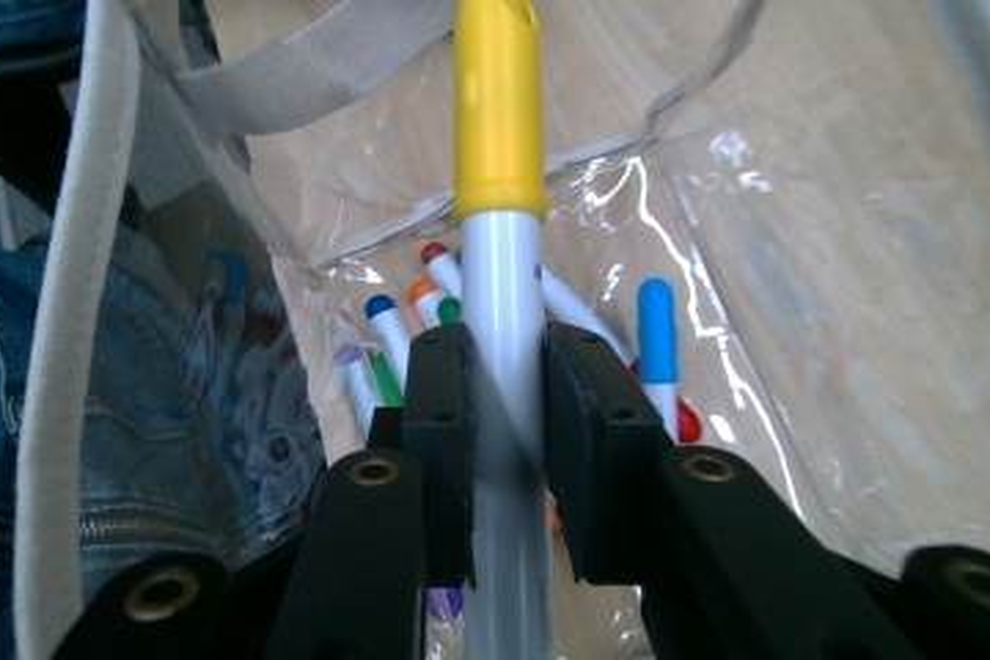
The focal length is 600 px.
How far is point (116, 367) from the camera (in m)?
0.288
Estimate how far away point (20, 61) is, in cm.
33.1
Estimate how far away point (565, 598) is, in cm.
27.6
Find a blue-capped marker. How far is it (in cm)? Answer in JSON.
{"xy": [383, 312], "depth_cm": 29.4}
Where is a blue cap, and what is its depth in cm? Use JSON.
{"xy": [658, 323], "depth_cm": 26.6}
